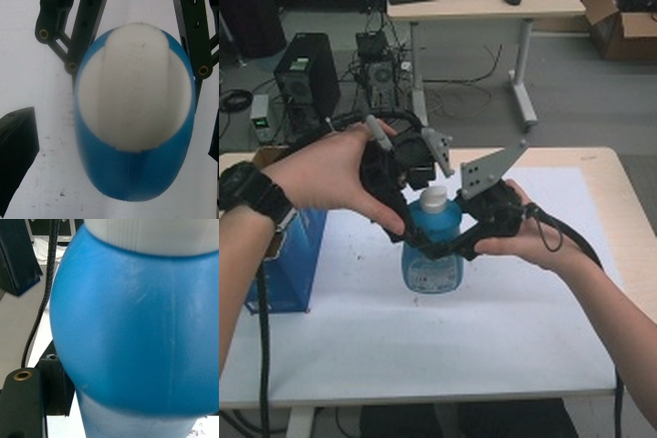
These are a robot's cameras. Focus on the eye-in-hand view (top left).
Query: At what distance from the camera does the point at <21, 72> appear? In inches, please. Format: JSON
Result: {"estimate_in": 14.0}
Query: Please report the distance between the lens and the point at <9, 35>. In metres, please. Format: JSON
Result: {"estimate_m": 0.362}
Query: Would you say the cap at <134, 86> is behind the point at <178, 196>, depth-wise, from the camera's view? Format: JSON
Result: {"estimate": false}
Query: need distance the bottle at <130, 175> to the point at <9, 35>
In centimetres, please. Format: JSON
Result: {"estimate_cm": 38.3}
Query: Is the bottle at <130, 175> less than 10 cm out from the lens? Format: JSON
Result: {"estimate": true}
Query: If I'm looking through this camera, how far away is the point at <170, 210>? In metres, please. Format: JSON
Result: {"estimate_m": 0.325}
